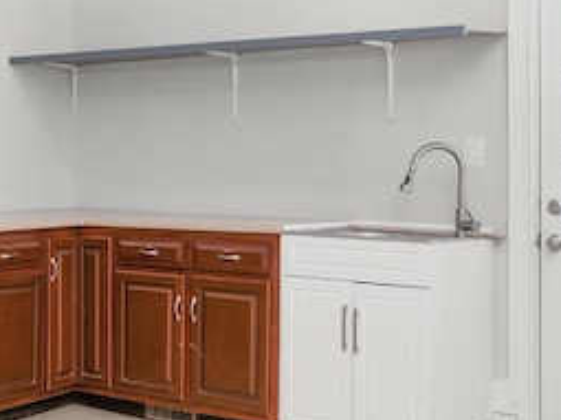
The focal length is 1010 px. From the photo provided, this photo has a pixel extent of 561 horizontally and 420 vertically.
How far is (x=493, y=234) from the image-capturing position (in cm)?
428

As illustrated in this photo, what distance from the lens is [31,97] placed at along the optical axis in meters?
5.29

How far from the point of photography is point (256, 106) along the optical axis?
4909 mm

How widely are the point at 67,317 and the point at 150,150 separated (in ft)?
3.55

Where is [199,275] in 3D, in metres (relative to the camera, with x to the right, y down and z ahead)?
(-0.35, 0.28, 4.36)

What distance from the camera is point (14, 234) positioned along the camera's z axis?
4340 millimetres

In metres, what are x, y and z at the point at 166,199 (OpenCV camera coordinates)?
(-0.60, -0.06, 5.23)

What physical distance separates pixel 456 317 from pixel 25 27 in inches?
107

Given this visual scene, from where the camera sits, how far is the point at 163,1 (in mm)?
5203

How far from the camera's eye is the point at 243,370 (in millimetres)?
4260

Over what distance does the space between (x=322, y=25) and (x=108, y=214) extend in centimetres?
138

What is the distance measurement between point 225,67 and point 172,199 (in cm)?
74

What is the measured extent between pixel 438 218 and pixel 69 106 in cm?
222

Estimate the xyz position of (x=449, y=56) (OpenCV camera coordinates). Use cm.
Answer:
(71, -66, 439)

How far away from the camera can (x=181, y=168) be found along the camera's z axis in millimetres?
5161

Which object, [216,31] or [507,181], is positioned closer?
[507,181]

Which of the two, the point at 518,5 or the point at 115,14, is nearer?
the point at 518,5

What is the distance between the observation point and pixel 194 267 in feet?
14.3

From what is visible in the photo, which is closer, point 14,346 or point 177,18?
point 14,346

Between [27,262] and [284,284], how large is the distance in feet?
3.83

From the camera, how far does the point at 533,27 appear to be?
4.20 metres
